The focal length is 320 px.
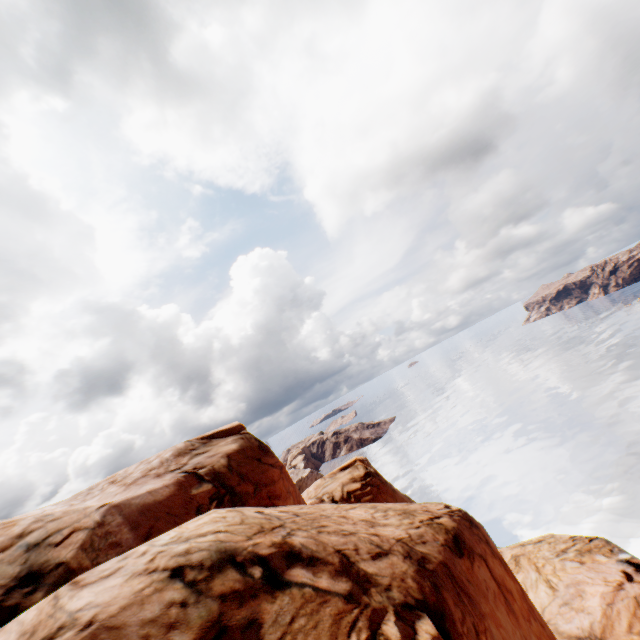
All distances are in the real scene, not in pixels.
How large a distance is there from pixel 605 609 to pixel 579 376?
277 feet

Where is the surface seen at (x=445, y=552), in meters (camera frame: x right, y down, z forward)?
(3.10, 5.74, 7.91)

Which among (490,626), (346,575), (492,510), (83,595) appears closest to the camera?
(83,595)

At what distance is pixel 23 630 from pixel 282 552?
12.8 ft

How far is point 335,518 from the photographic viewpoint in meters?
9.43

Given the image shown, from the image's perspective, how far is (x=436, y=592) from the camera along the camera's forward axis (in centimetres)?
633

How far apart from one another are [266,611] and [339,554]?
7.06 feet

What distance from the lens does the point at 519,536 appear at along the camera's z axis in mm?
39812

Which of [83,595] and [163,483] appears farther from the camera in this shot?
[163,483]

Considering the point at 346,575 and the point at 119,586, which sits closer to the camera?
the point at 119,586

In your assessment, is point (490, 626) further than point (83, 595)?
Yes

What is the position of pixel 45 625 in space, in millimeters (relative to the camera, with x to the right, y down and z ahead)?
(-3924, 4367, 4574)

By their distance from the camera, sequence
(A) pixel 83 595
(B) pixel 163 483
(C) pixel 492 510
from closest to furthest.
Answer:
(A) pixel 83 595 < (B) pixel 163 483 < (C) pixel 492 510

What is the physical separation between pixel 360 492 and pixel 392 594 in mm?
24673

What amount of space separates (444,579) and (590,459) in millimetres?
55944

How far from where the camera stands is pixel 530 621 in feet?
28.5

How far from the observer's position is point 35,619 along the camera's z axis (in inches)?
187

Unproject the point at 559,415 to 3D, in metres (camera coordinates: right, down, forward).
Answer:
(48.09, 19.17, 64.25)

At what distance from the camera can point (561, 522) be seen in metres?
38.3

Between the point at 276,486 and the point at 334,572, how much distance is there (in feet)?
27.9

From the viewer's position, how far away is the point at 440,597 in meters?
6.30

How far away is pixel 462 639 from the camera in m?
5.78

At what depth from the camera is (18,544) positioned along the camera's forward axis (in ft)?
26.0
